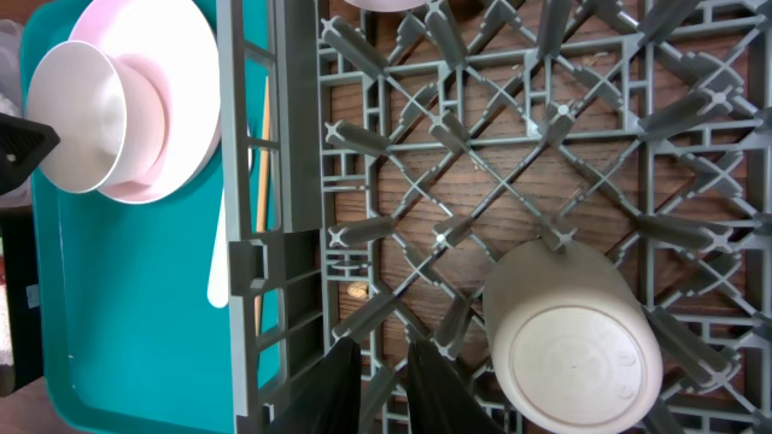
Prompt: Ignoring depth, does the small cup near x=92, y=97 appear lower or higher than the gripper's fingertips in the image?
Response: higher

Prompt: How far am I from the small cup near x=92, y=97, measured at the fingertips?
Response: 0.382 metres

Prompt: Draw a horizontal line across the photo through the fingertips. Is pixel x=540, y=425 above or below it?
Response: below

